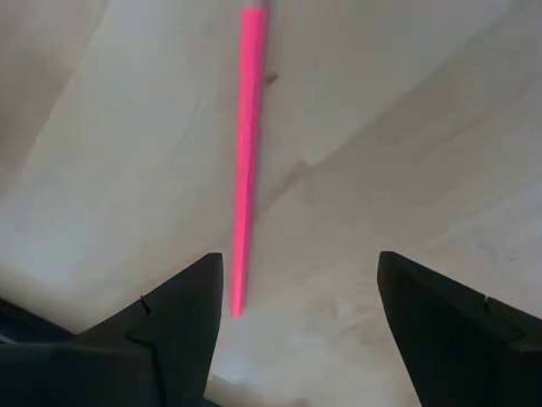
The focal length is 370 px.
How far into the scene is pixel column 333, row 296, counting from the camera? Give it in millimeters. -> 202
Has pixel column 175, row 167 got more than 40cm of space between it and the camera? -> No.
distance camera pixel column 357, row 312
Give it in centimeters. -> 20.8
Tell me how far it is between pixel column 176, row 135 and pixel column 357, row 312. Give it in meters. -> 0.139
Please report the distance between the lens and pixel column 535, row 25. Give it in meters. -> 0.114
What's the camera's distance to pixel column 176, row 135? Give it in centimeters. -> 15.1
